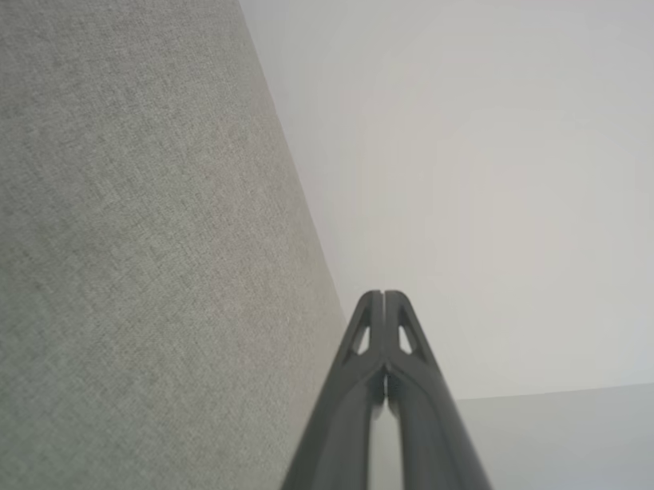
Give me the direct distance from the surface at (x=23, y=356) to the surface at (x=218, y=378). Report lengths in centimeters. 10.4 centimeters.
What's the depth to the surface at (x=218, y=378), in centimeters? 23.4 centimeters.
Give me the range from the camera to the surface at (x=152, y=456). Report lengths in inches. 7.4 inches.
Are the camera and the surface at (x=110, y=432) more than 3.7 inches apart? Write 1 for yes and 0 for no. 1
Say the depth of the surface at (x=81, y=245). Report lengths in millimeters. 170 millimeters.
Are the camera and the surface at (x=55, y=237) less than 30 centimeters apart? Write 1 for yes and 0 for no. 1
